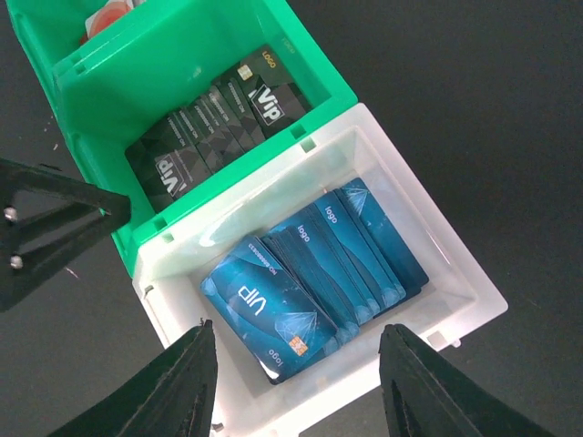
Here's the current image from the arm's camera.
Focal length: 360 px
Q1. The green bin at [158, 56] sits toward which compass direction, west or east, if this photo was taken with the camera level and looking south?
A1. east

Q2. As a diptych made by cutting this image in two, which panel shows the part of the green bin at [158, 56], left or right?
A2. left

